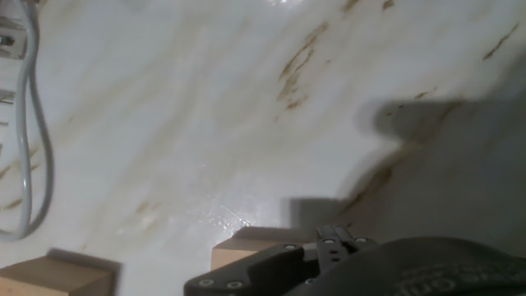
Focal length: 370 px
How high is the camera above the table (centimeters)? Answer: 28.4 cm
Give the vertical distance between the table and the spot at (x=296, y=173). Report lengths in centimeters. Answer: 0.0 cm
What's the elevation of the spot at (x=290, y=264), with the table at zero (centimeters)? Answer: 15.1 cm
